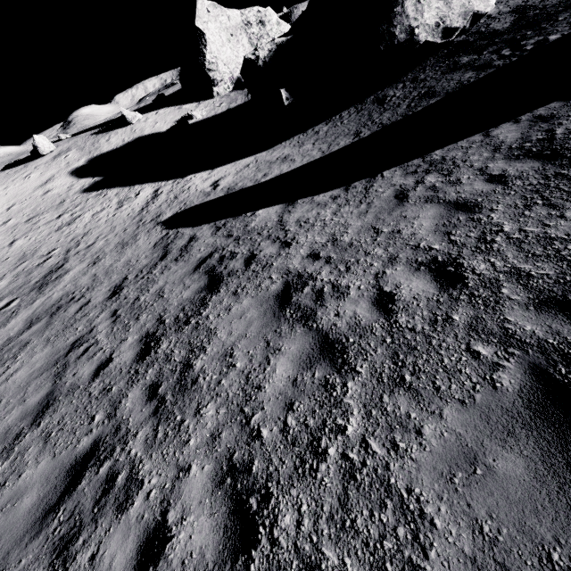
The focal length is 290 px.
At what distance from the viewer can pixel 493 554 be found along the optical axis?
2.01m

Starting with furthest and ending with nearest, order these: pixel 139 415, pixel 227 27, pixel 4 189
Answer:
pixel 227 27
pixel 4 189
pixel 139 415

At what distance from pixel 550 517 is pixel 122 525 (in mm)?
4064

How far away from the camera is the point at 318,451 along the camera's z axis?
3.07m

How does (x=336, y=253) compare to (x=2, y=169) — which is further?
(x=2, y=169)

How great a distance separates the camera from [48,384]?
6266 millimetres

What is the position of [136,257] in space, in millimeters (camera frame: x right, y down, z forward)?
(-5776, -1093, 11102)

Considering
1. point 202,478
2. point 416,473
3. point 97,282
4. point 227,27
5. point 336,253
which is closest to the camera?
point 416,473

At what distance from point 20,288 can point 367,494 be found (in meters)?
15.4

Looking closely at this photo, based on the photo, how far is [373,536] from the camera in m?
2.35

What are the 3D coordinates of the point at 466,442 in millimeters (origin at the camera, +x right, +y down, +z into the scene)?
(1639, 1428, 2590)

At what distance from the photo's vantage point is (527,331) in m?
3.17

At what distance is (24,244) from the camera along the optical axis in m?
16.5

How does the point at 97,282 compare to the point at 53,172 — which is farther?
the point at 53,172

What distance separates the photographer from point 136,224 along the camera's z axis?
47.8 feet

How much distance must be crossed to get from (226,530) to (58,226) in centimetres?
2092

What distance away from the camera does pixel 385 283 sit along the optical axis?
189 inches

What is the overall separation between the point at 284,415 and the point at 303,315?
1.80 m

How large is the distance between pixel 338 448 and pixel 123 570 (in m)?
2.48

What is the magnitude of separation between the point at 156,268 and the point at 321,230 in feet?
18.8

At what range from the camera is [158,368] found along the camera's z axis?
5328mm

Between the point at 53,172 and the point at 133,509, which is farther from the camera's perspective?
the point at 53,172

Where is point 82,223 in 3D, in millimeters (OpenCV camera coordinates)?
(-12164, -3716, 17109)
